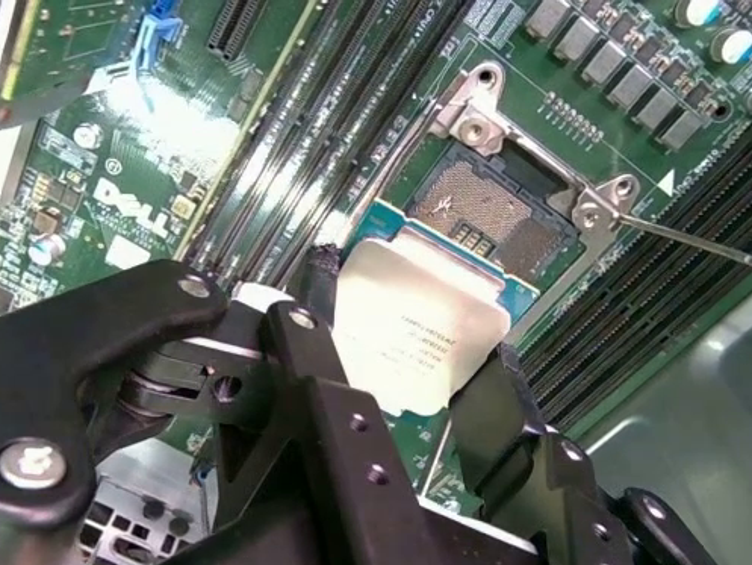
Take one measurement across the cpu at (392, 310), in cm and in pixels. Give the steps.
Physical size ≈ 4.3 cm
Opposite edges: (337, 279), (483, 362)
Size in pixels = sqrt((483 - 337)^2 + (362 - 279)^2) = 168 px
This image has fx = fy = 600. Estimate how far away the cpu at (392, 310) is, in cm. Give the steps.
Distance from the camera = focal length * physical size / size in pixels = 600 * 4.3 / 168 = 15.4 cm
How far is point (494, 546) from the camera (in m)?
0.090
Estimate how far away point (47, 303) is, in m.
0.084
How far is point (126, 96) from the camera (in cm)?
18.1
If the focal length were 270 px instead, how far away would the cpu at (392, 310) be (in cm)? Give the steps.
Distance from the camera = focal length * physical size / size in pixels = 270 * 4.3 / 168 = 6.9 cm
